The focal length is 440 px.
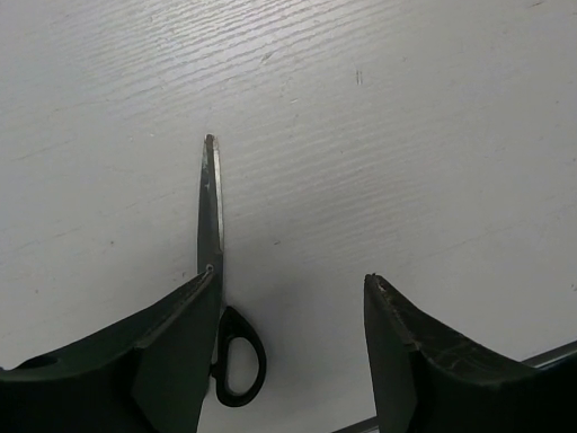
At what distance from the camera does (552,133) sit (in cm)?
24.8

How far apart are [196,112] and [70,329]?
0.466 ft

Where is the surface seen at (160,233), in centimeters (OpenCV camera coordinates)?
(-7.0, 1.0, 24.4)

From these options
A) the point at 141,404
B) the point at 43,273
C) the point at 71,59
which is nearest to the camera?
the point at 141,404

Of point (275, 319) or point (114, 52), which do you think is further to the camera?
point (275, 319)

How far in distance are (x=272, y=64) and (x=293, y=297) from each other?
0.420 feet

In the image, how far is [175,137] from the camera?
23.4 cm

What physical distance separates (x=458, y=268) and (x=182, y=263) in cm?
16.2

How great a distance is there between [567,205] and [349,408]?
183 mm

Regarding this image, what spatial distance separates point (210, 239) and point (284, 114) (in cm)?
7.8

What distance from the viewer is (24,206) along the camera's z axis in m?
0.236

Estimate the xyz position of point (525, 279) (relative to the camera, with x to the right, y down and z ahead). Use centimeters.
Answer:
(14.7, 3.9, 26.7)

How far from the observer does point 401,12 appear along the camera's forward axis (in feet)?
0.751

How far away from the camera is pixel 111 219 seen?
240 millimetres

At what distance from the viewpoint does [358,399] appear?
275mm

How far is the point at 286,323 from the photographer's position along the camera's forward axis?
0.261 m

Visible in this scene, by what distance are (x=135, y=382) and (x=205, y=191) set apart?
0.552ft

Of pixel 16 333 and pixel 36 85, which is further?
pixel 16 333

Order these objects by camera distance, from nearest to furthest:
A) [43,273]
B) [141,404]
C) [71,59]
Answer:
1. [141,404]
2. [71,59]
3. [43,273]

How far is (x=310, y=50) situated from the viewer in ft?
0.754

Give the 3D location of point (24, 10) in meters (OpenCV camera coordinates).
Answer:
(-0.125, -0.098, 0.217)

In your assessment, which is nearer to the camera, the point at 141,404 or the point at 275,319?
the point at 141,404

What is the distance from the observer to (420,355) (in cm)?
7.7
